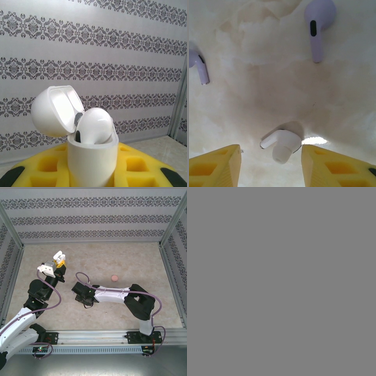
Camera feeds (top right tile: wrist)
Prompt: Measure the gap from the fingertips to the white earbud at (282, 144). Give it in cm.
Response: 1.7 centimeters

